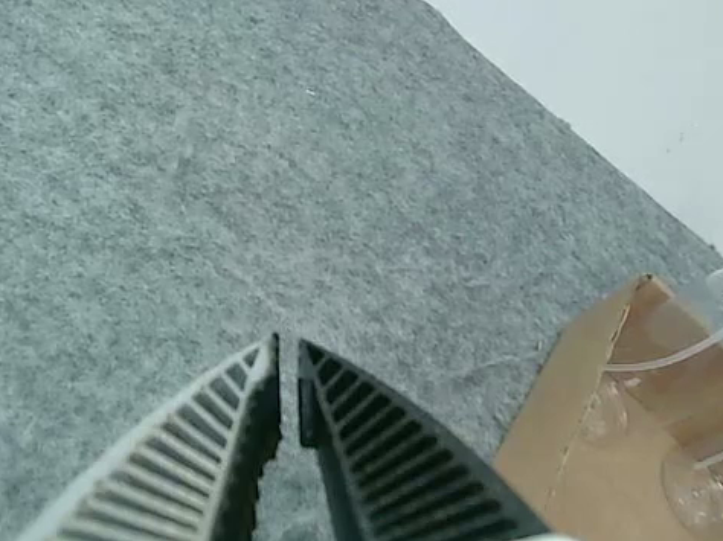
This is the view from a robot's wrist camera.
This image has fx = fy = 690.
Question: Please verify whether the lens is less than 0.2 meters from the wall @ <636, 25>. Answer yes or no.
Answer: No.

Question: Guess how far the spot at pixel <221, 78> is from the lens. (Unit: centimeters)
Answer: 30.6 centimeters.

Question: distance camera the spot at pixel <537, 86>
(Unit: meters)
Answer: 0.436 meters.

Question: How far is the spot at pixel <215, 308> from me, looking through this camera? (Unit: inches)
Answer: 9.5 inches.

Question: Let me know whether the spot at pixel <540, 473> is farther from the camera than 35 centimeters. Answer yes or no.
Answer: No.

